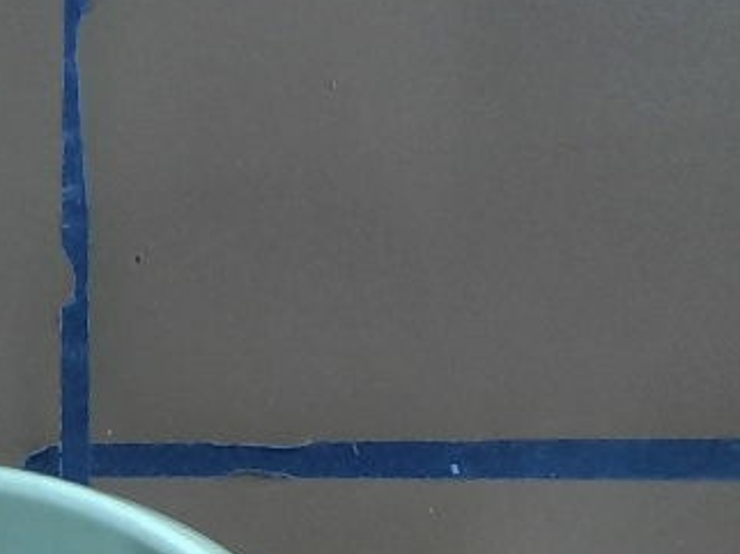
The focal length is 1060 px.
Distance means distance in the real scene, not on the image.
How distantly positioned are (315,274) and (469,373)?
5.0 centimetres

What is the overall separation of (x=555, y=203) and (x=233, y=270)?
90 millimetres

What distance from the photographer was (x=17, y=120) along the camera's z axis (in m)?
0.32

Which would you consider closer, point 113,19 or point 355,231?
point 355,231

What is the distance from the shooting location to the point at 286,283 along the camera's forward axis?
291 millimetres

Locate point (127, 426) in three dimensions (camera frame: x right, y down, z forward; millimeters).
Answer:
(-70, 43, 301)

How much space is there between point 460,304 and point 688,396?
0.06 meters

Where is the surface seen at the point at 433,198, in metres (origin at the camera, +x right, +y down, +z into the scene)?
(0.016, -0.020, 0.280)

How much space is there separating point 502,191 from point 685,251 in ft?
0.16

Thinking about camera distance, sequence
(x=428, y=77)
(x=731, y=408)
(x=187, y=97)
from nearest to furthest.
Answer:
(x=731, y=408)
(x=428, y=77)
(x=187, y=97)

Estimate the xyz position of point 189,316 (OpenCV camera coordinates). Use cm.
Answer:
(-5.1, 1.1, 29.9)

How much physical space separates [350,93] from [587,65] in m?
0.06

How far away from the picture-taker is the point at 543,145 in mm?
273

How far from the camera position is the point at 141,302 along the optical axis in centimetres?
30.4

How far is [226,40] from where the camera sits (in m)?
0.30

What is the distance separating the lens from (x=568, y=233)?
0.880 ft

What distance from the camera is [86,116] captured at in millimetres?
317

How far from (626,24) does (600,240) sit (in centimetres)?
5.4

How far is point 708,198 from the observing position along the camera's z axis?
25.9cm

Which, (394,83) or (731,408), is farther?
(394,83)

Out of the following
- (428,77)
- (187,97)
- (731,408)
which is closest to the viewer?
(731,408)

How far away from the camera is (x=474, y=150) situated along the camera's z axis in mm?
278

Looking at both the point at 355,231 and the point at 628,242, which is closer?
the point at 628,242
